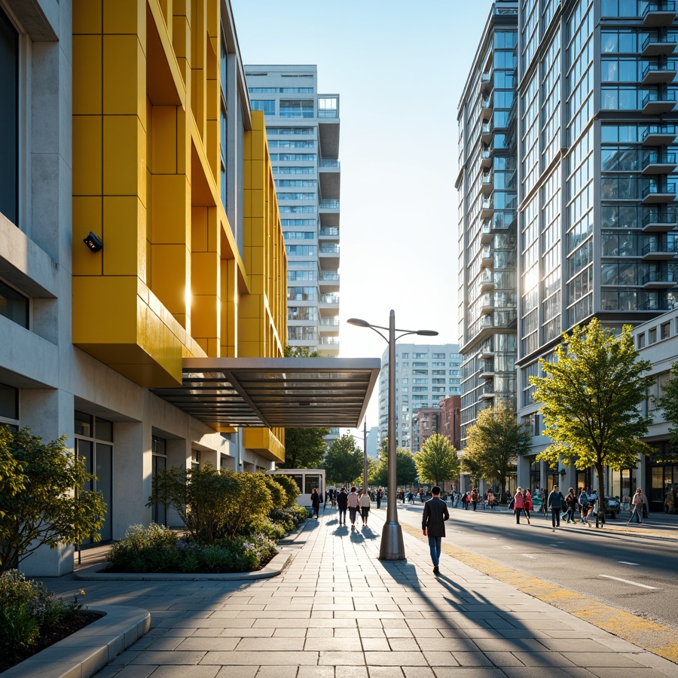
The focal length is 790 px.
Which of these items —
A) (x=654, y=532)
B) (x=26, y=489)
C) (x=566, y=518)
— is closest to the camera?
(x=26, y=489)

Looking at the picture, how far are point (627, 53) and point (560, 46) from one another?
317 inches

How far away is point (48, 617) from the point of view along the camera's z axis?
800 centimetres

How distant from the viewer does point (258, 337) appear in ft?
136

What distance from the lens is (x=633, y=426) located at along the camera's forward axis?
39825 millimetres

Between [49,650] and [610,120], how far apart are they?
5826cm

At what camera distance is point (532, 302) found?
7360cm

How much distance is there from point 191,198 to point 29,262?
44.1ft

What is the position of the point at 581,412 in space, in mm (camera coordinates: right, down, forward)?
(12149, 3691, 39879)

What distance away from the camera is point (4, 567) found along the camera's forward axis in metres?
7.82

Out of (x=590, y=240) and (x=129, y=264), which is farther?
(x=590, y=240)

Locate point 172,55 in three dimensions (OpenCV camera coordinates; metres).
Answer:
(-4.12, -7.03, 19.64)

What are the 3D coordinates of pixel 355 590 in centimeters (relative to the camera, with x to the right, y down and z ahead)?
(26, 413, 1289)

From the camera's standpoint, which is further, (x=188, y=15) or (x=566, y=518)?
(x=566, y=518)

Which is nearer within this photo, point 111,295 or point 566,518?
point 111,295

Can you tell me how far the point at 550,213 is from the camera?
67.9 metres

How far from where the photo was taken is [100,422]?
19.6 m

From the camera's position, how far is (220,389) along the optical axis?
23.4 m

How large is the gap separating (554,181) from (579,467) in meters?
31.7

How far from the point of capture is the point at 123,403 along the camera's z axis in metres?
18.9

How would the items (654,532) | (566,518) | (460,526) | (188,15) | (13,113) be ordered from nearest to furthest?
(13,113), (188,15), (654,532), (460,526), (566,518)

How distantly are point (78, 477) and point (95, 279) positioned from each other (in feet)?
23.6

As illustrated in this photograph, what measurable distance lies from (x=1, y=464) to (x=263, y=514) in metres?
13.6
